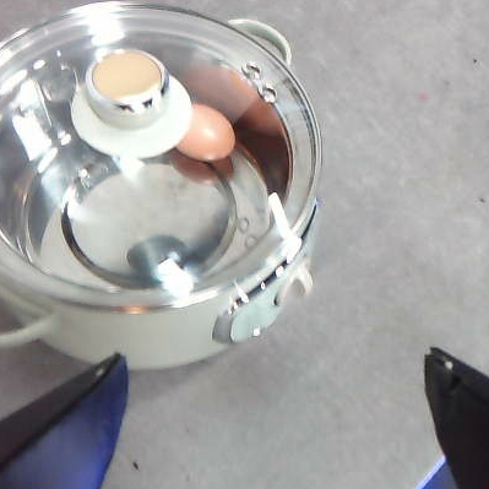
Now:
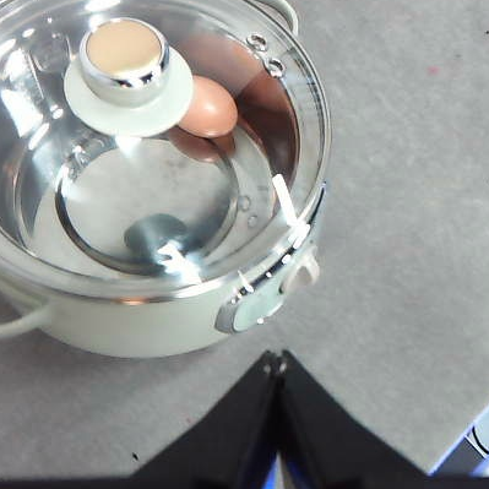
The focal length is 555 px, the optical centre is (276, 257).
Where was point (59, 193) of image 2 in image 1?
[65, 213]
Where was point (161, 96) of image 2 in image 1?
[161, 119]
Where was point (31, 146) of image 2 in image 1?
[40, 169]
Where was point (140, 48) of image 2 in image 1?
[141, 76]
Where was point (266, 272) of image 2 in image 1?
[261, 283]
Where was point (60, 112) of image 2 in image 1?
[68, 138]
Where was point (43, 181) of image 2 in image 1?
[50, 204]
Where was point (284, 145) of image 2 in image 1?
[279, 166]
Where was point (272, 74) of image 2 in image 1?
[266, 99]
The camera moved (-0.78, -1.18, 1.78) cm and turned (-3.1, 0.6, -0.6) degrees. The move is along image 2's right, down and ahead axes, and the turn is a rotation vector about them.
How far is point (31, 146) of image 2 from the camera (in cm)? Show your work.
Match in image 1: (40, 169)
Lens distortion: small
Without the rotation = (40, 169) rotated by (3.1, -0.6, 0.6) degrees = (32, 135)
Shift in y = 135 − 146 = -11 px
Pixels from centre = 135 − 257 = -122 px
Depth = (focal length × move down − pixels from centre × move ahead) / shift = (555 × (-1.18) − (-122) × 1.78) / (-11) = (-654.9 − (-217.16)) / (-11) = -437.74 / (-11) = 39.8 cm
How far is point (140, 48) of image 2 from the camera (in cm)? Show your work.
Match in image 1: (141, 76)
Lens distortion: small
Without the rotation = (141, 76) rotated by (3.1, -0.6, 0.6) degrees = (134, 40)
Shift in y = 40 − 48 = -8 px, too small to triangulate
Depth by eye ≈ 29.1 cm
